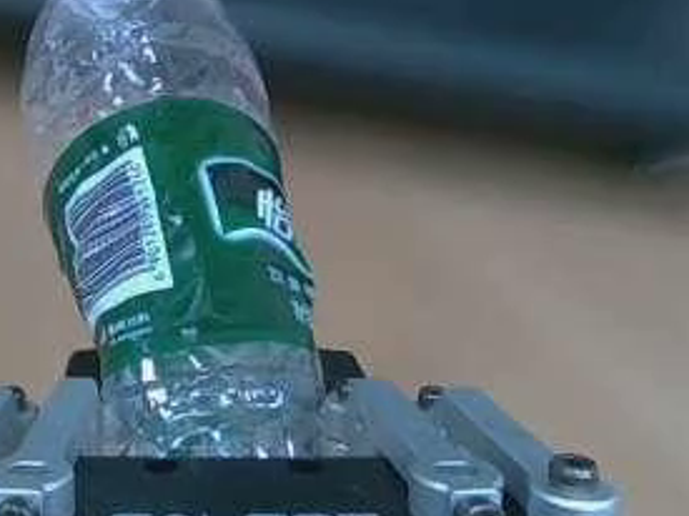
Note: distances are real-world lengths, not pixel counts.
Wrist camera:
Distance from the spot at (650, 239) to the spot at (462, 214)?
9.1 centimeters.

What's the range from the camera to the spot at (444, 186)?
49.9 centimeters.

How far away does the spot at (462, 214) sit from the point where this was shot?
48.7 centimeters.

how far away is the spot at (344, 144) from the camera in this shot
50.7 centimeters.

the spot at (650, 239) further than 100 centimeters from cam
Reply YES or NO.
NO.

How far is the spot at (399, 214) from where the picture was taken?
47.5 centimeters.

